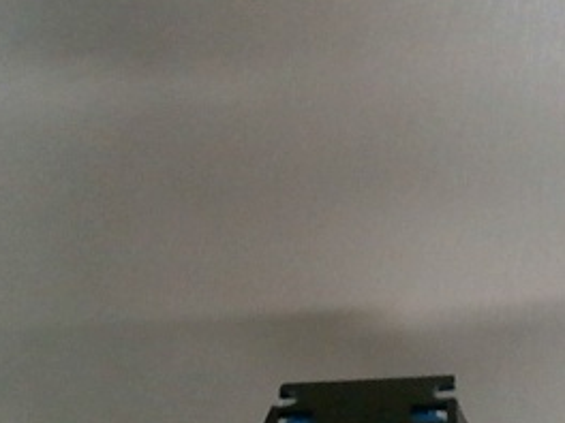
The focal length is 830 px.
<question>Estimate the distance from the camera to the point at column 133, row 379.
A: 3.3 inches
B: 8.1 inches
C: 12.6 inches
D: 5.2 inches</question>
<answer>B: 8.1 inches</answer>
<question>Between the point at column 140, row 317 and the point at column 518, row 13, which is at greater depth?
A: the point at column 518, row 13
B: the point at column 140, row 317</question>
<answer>B: the point at column 140, row 317</answer>
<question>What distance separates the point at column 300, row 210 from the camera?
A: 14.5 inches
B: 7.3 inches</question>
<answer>B: 7.3 inches</answer>
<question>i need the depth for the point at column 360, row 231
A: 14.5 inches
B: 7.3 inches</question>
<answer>B: 7.3 inches</answer>
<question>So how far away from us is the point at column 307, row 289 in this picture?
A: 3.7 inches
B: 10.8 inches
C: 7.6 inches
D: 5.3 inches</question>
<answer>C: 7.6 inches</answer>
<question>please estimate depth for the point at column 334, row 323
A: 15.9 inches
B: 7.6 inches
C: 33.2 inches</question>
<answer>B: 7.6 inches</answer>
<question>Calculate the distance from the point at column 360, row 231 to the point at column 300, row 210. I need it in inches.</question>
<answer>0.6 inches</answer>
